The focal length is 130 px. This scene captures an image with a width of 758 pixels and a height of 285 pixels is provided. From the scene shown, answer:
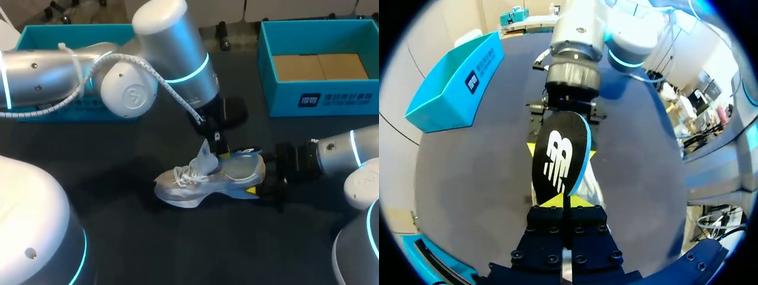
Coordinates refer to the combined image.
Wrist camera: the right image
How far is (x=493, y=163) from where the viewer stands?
0.242m

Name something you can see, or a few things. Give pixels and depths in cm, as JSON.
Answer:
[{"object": "thin foam insole", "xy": [559, 160], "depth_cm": 12.1}]

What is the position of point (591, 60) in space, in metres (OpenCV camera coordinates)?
(0.039, -0.139, 0.169)

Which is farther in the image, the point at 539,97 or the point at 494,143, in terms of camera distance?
the point at 539,97

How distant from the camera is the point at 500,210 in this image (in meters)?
0.208

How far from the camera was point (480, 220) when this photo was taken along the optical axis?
7.53 inches

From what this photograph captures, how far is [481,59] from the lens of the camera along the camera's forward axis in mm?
244

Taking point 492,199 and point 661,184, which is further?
point 661,184

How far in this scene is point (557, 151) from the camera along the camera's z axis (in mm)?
126

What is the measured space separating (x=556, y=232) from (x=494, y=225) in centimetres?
22.7

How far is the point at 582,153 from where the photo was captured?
105 mm

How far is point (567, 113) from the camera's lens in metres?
0.127

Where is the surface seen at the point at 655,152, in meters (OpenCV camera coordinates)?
(0.245, 0.019, 0.284)

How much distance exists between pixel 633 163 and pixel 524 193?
25.4 centimetres

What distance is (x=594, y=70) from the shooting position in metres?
0.119

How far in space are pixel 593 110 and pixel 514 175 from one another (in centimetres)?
19.8

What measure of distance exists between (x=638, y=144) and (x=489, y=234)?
0.420 m
